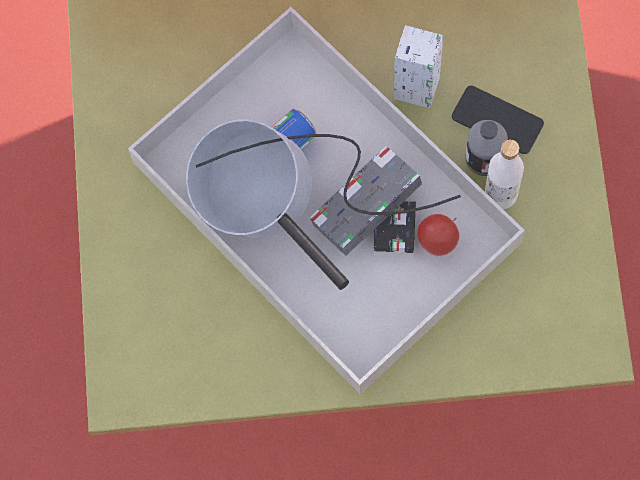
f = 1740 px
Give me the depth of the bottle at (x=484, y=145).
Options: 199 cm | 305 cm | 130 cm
305 cm
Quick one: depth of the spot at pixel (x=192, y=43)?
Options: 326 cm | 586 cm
326 cm
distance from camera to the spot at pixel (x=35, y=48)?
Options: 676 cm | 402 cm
402 cm
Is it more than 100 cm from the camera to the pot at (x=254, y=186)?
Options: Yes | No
Yes
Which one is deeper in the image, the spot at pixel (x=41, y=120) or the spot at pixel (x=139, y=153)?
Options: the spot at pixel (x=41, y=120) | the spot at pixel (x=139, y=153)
the spot at pixel (x=41, y=120)
